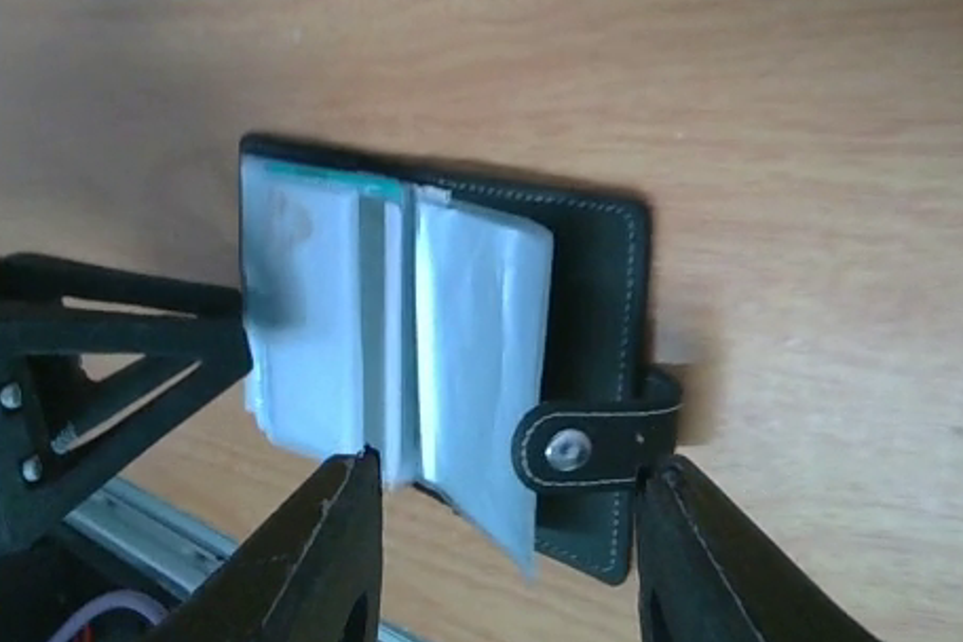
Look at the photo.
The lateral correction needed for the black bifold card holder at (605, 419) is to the right.
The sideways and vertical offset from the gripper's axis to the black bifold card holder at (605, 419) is 21 mm to the right and 47 mm down.
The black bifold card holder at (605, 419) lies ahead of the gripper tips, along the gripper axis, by 69 mm.
